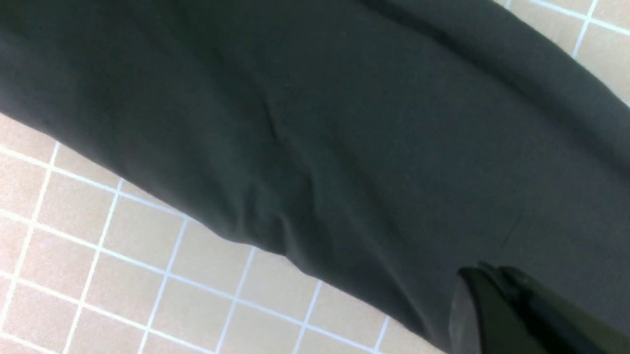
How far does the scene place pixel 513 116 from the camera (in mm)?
269

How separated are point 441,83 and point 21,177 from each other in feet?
0.883

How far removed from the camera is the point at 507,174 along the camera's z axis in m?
0.273

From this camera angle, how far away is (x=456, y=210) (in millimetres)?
276

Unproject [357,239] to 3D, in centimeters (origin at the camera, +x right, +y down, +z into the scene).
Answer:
(2.8, 3.7, 28.0)

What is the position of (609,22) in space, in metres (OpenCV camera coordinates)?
(0.175, -0.094, 0.263)

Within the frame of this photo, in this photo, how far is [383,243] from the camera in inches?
11.01

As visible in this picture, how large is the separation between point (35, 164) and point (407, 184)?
235mm

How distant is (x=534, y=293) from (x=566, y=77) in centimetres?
20.9

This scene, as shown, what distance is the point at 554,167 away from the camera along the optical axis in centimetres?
27.1

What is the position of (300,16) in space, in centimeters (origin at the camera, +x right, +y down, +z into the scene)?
(-0.7, -9.8, 26.6)

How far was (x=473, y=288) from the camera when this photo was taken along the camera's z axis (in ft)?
0.346

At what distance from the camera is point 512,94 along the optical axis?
10.52 inches

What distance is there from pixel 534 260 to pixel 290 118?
0.175 m

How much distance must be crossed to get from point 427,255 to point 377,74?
0.381 ft

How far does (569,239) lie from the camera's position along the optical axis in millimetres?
276

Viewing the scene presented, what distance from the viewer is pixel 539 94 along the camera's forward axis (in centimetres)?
26.7

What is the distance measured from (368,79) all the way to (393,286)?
130 millimetres
